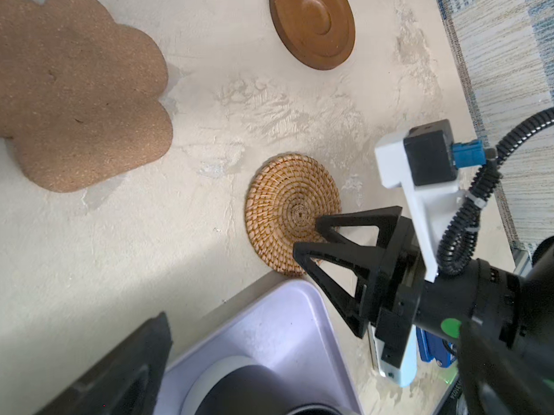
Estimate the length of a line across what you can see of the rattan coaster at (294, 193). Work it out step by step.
Physical size ≈ 10.3 cm
Edge pixels: (260, 256), (317, 161)
Size in pixels = √((317 − 260)² + (256 − 161)²) = 111 px
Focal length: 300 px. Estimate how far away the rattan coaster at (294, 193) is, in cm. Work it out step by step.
Distance = focal length × physical size ÷ size in pixels = 300 × 10.3 ÷ 111 = 27.8 cm
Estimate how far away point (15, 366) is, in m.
0.171
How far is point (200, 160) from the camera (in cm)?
24.5
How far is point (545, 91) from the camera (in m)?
0.480
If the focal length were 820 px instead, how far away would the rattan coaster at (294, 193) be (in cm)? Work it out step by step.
Distance = focal length × physical size ÷ size in pixels = 820 × 10.3 ÷ 111 = 76.1 cm
